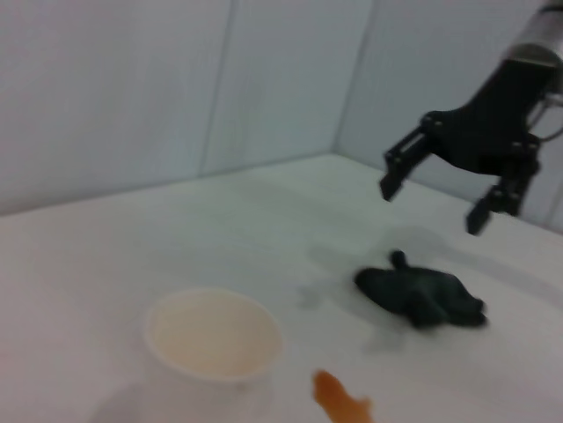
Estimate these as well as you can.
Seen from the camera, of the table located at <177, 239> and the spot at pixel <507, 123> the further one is the table located at <177, 239>.
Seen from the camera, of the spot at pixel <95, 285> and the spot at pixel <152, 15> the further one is the spot at pixel <152, 15>.
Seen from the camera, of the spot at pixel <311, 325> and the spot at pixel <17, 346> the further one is the spot at pixel <311, 325>.
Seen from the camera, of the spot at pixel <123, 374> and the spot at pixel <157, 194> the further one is the spot at pixel <157, 194>.
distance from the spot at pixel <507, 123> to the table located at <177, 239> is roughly 308 mm
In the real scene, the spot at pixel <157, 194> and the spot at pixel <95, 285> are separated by 218 mm, point to point.
